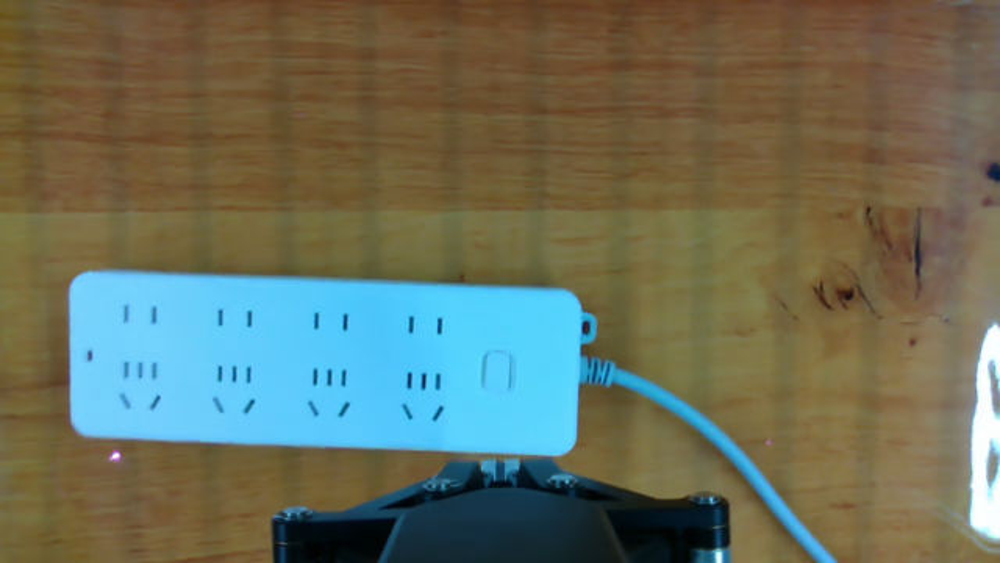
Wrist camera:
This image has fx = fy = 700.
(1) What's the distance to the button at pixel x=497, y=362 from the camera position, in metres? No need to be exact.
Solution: Roughly 0.31 metres from the viewpoint.
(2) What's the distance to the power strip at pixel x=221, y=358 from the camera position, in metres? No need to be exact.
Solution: Roughly 0.31 metres from the viewpoint.
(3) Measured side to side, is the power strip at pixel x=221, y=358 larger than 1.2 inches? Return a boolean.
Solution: true
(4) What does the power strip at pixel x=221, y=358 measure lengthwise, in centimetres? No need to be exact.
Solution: I'd guess 22 centimetres.
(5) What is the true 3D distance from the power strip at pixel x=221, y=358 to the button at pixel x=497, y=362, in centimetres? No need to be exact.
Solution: The distance is about 12 centimetres.
